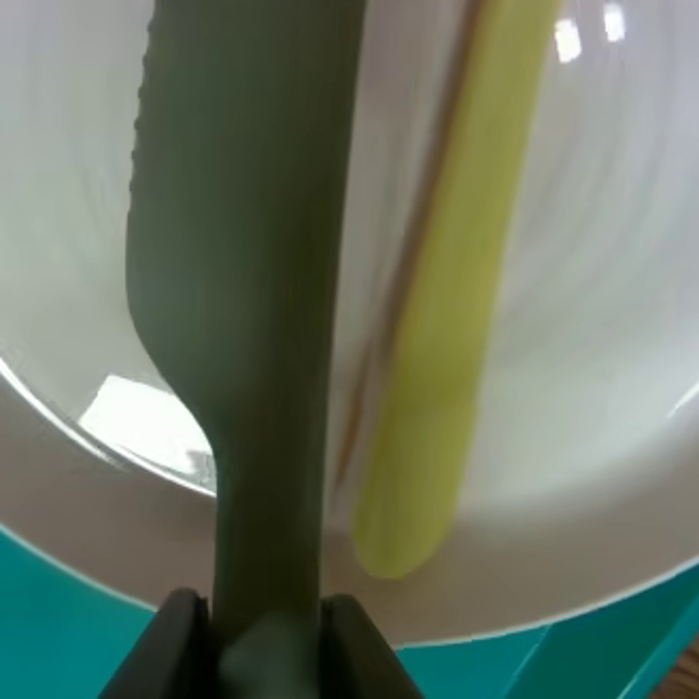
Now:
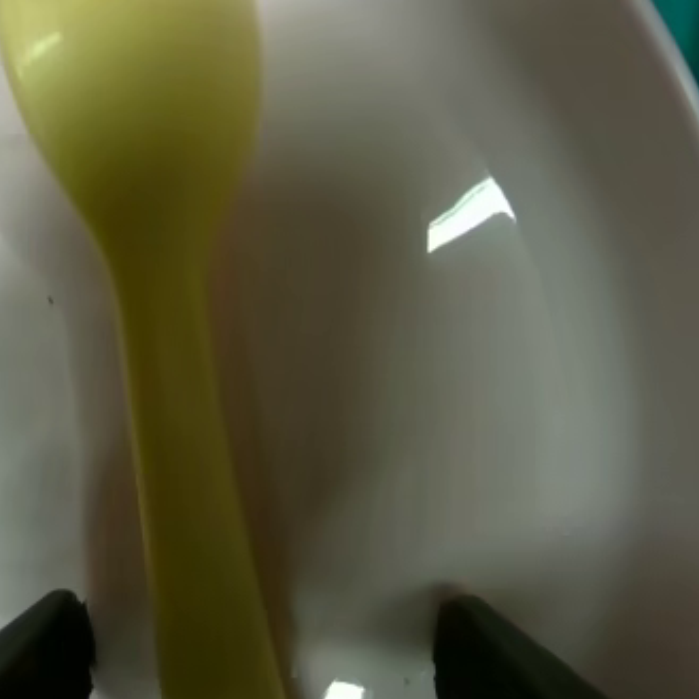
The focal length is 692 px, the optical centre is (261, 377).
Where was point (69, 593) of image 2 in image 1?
on the gripper
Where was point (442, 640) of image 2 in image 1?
on the gripper
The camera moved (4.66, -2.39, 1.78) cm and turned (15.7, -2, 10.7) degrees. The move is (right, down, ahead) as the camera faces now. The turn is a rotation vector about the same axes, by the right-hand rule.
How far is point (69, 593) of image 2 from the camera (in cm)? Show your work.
Match in image 1: it moves with the camera, so can't triangulate
Depth ≈ 9.1 cm
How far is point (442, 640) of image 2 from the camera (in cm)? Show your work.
Match in image 1: it moves with the camera, so can't triangulate
Depth ≈ 9.3 cm
